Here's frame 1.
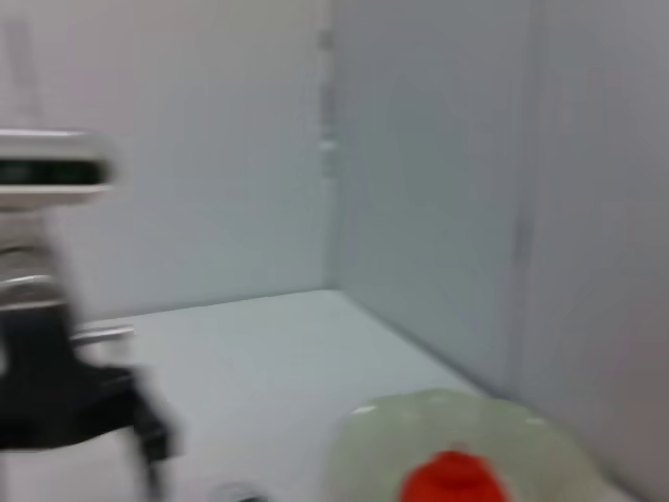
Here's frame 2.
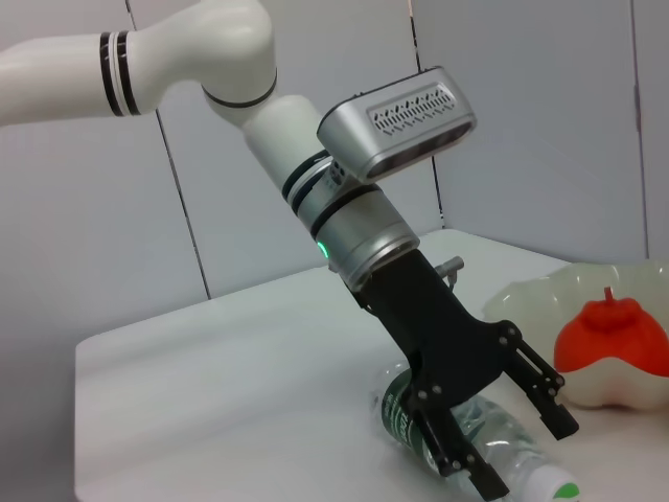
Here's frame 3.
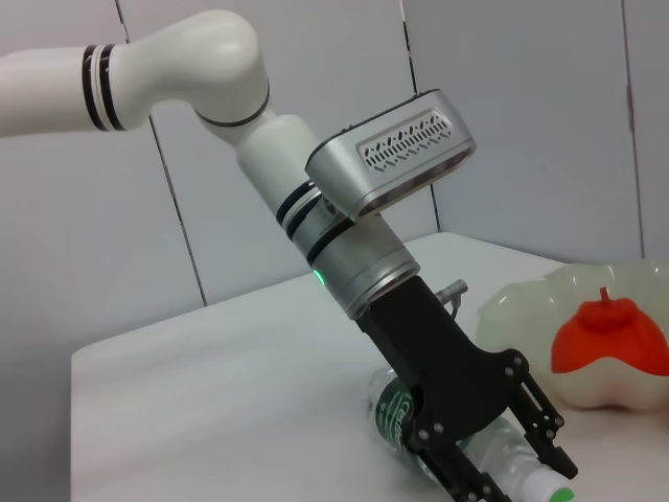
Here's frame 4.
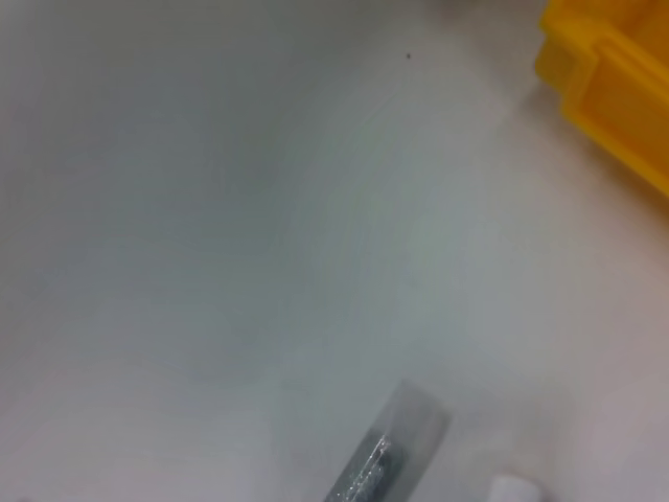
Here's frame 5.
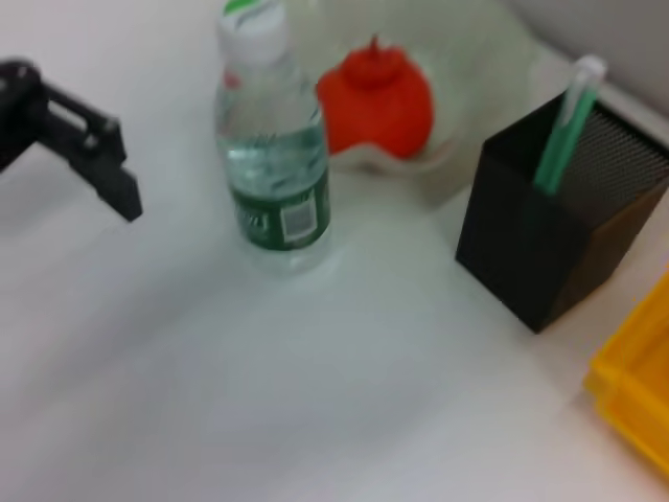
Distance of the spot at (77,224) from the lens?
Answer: The depth is 43.5 cm.
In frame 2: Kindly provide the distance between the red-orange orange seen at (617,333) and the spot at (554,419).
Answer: Around 12.8 cm.
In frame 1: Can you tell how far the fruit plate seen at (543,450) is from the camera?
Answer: 56.0 cm.
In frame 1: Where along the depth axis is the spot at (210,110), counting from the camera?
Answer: Roughly 87.1 cm.
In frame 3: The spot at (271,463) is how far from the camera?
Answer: 51.5 cm.
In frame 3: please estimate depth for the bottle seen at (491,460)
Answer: Maybe 39.0 cm.
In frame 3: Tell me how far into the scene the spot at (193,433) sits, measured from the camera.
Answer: About 58.7 cm from the camera.
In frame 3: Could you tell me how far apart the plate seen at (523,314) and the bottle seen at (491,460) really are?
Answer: Straight line: 23.6 cm.
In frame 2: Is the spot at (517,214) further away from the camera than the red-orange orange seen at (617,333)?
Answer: Yes.
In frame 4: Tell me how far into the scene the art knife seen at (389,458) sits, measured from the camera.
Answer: Estimated at 19.3 cm.
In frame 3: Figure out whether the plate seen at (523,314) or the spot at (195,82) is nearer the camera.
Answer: Closer: the spot at (195,82)
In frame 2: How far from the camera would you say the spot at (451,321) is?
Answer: The spot at (451,321) sits about 38.0 cm away.
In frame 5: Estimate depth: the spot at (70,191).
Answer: 45.2 cm from the camera.
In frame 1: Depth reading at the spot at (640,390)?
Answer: It's 55.2 cm away.
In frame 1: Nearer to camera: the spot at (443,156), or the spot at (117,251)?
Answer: The spot at (443,156) is nearer.
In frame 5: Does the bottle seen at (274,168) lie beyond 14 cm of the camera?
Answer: Yes.
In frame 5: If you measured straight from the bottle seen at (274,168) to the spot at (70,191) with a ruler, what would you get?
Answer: I'd say 20.0 cm.
